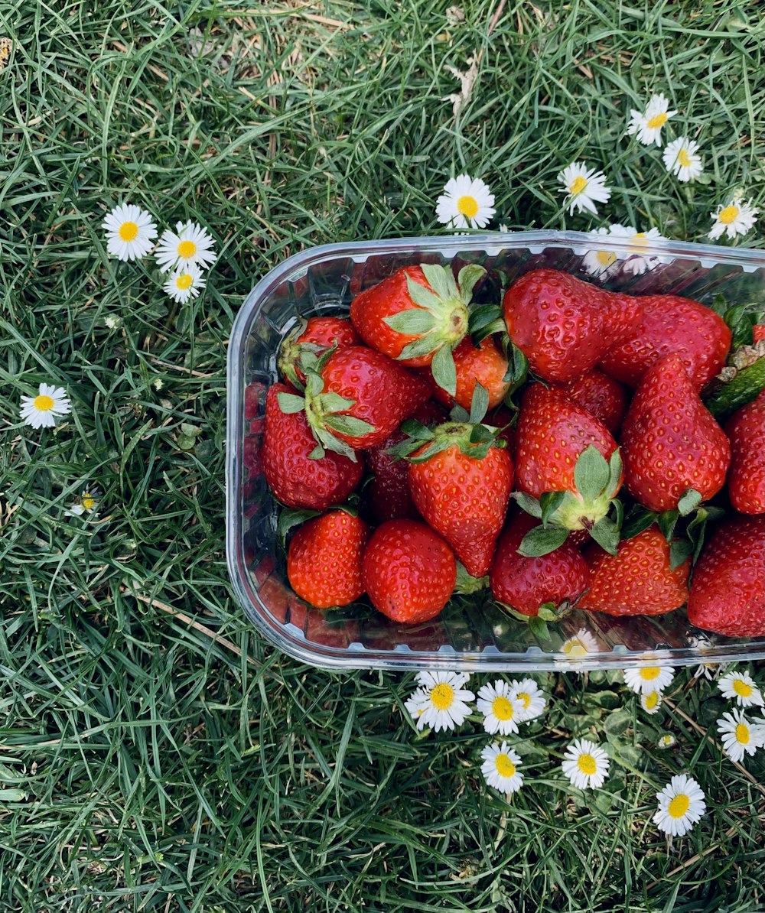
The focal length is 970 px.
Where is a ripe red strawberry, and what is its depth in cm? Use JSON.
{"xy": [672, 439], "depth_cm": 26.8}
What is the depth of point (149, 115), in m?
0.340
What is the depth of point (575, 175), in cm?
33.1
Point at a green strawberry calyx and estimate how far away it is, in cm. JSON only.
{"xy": [437, 318], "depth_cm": 26.3}
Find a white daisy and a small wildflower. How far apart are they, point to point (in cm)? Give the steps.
White daisy: at (679, 805), depth ≈ 33.4 cm
Small wildflower: at (464, 203), depth ≈ 32.7 cm
Gap in the image plane ≈ 21.8 cm
Depth gap = 33.4 - 32.7 = 0.7 cm
Distance = √(gap in the image plane² + depth gap²) = √(21.8² + 0.7²) = 21.8 cm
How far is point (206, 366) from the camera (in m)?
0.336
